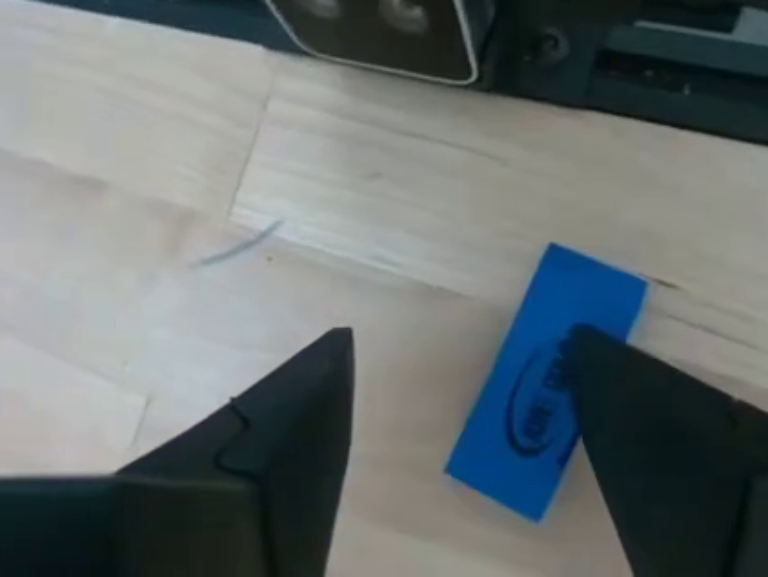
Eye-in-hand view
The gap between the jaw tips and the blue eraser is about 2 centimetres.
